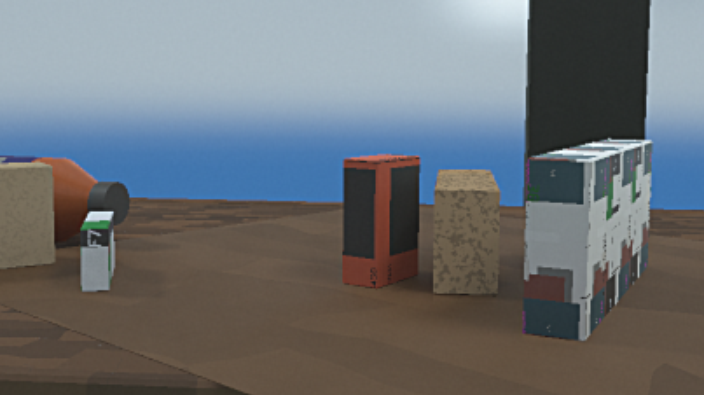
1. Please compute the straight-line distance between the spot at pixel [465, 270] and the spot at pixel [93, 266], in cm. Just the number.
20
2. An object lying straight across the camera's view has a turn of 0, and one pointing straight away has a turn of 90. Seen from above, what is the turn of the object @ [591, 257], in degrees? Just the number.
63
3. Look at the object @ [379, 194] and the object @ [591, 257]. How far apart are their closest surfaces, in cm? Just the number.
9
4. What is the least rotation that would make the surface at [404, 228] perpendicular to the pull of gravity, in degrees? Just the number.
90
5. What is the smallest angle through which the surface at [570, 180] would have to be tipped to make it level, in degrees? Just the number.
90
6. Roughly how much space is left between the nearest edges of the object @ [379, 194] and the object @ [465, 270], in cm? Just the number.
1
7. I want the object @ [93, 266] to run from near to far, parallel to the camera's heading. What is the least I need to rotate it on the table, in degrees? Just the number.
13
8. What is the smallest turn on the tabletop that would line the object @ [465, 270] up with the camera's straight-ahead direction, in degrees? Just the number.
7
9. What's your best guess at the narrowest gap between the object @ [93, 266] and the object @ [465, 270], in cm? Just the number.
18
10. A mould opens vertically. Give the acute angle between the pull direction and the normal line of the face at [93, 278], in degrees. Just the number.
90
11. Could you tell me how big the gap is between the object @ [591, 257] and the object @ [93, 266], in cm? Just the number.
23
